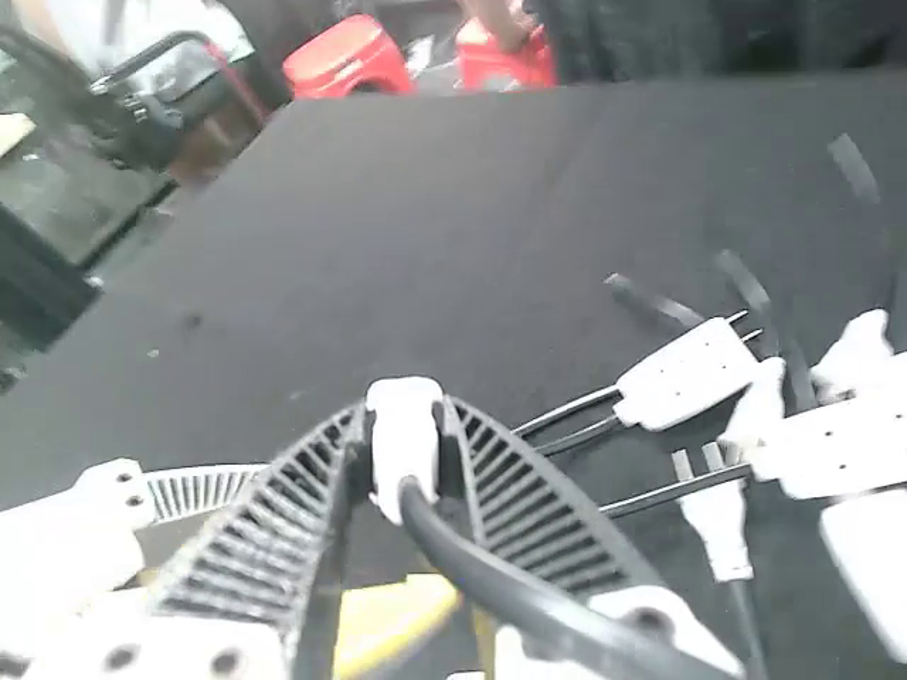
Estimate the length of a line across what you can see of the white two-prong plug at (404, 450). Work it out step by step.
Physical size ≈ 1.2 cm
Opposite edges: (372, 450), (438, 450)
Apparent size = 438 - 372 = 66 px
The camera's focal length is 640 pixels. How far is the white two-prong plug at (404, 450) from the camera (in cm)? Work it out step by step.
Distance from the camera = focal length * physical size / apparent size = 640 * 1.2 / 66 = 11.6 cm
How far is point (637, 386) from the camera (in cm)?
29.7
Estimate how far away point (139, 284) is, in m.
0.632
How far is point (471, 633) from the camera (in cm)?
26.8
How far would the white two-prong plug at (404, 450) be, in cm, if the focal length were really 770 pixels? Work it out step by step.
Distance from the camera = focal length * physical size / apparent size = 770 * 1.2 / 66 = 14.0 cm
